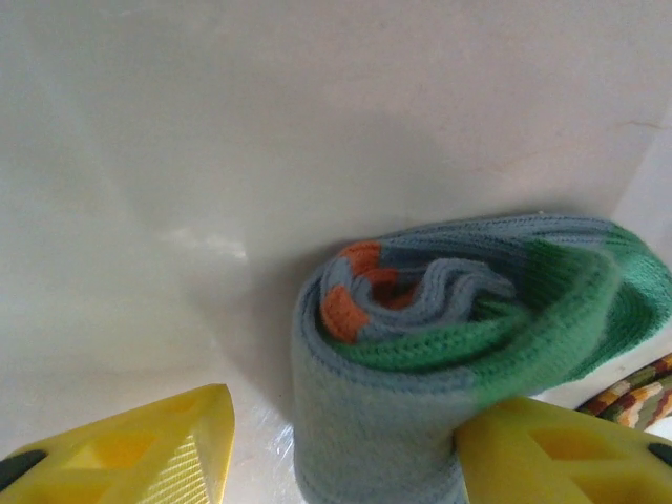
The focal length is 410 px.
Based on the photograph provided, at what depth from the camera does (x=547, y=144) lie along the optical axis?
100mm

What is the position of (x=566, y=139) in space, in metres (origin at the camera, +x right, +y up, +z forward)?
(0.057, 0.028, 0.101)

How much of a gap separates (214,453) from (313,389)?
0.025 metres

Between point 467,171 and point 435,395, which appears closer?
point 435,395

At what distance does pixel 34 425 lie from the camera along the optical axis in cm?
8.9

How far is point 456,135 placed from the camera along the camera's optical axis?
0.287ft

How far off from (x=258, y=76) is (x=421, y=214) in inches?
1.93

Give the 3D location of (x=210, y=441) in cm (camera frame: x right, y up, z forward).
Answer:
(-2.5, -3.7, 8.0)

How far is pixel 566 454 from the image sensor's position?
7.1 centimetres

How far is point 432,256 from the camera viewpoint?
97mm

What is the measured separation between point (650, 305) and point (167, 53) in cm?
13.7

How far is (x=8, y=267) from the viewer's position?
0.068 meters

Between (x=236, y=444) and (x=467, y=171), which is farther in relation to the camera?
(x=236, y=444)

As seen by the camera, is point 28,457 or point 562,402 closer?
point 28,457

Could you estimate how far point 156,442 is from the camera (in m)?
0.067

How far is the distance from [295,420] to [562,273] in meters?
0.066

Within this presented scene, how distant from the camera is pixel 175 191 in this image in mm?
71

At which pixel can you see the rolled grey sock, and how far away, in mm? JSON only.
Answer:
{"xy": [420, 315], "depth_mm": 83}
